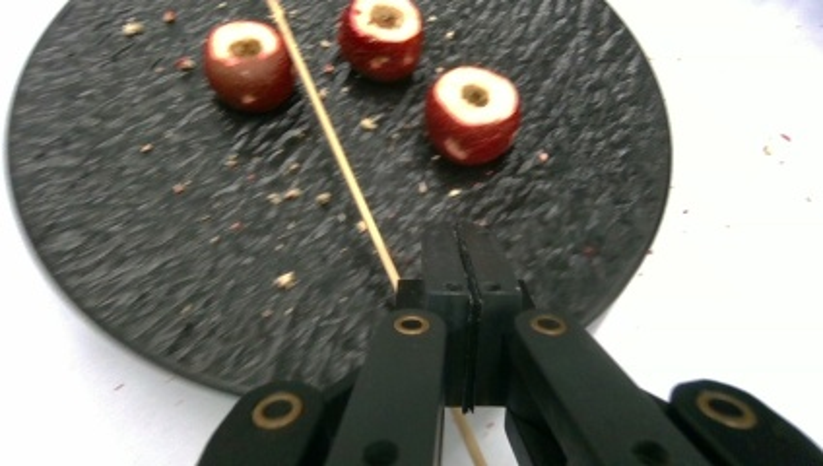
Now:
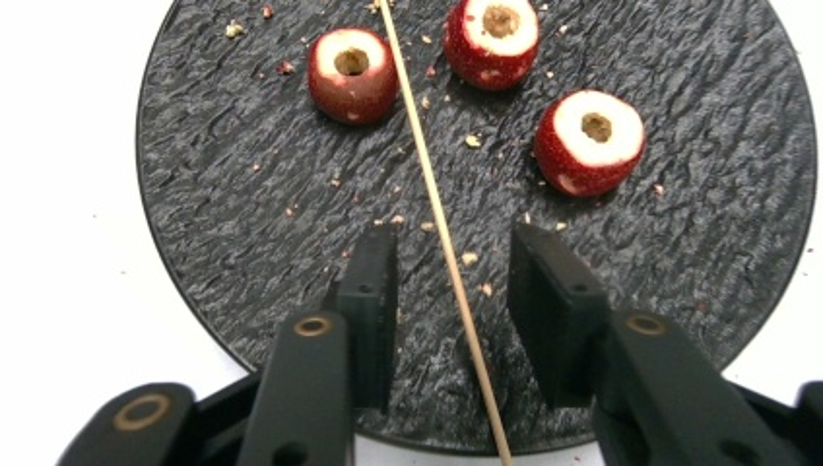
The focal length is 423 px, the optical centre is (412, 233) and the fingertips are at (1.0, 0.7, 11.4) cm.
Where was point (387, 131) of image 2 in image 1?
[286, 117]
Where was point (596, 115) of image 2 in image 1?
[474, 87]
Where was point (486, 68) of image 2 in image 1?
[375, 56]
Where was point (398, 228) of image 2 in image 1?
[294, 200]
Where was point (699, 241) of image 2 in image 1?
[581, 195]
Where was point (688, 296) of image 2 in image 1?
[576, 243]
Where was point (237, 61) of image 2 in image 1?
[134, 56]
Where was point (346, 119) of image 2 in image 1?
[243, 103]
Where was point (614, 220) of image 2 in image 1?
[504, 185]
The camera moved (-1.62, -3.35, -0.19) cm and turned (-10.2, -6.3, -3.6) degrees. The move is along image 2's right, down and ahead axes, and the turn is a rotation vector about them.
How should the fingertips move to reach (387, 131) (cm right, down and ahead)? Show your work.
Match in image 1: (286, 117)
Lens distortion: small
Without the rotation = (286, 117) rotated by (10.2, 6.3, 3.6) degrees = (339, 28)
Shift in y = 28 - 131 = -103 px
Pixels from centre = 28 - 233 = -205 px
Depth = (focal length * move down - pixels from centre * move ahead) / shift = (423 * (-3.35) - (-205) * (-0.19)) / (-103) = (-1417.05 - 38.95) / (-103) = -1456 / (-103) = 14.1 cm
Right of the camera = (x - centre x) * depth / focal length = (387 - 412) * 14.1 / 423 = -0.8 cm
Down from the camera = (y - centre y) * depth / focal length = (131 - 233) * 14.1 / 423 = -3.4 cm
Offset = (right, down, depth) - fingertips = (-0.8, -3.4, 14.1) - (1.0, 0.7, 11.4) = (-1.8, -4.1, 2.7) cm
Between the fingers? no
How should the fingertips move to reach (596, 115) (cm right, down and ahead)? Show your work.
Match in image 1: (474, 87)
Lens distortion: small
Without the rotation = (474, 87) rotated by (10.2, 6.3, 3.6) degrees = (543, -3)
Shift in y = -3 - 115 = -118 px
Pixels from centre = -3 - 233 = -236 px
Depth = (focal length * move down - pixels from centre * move ahead) / shift = (423 * (-3.35) - (-236) * (-0.19)) / (-118) = (-1417.05 - 44.84) / (-118) = -1461.89 / (-118) = 12.4 cm
Right of the camera = (x - centre x) * depth / focal length = (596 - 412) * 12.4 / 423 = 5.4 cm
Down from the camera = (y - centre y) * depth / focal length = (115 - 233) * 12.4 / 423 = -3.5 cm
Offset = (right, down, depth) - fingertips = (5.4, -3.5, 12.4) - (1.0, 0.7, 11.4) = (4.4, -4.2, 1.0) cm
Between the fingers? no
